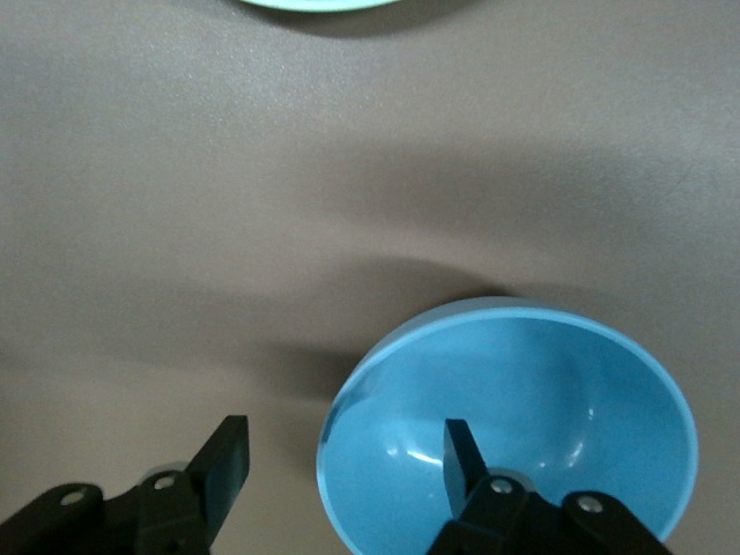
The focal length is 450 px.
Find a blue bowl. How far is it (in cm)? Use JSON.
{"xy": [544, 405], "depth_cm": 20.5}
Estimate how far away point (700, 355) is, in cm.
20.1
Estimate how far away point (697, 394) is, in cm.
20.7
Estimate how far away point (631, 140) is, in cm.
17.4
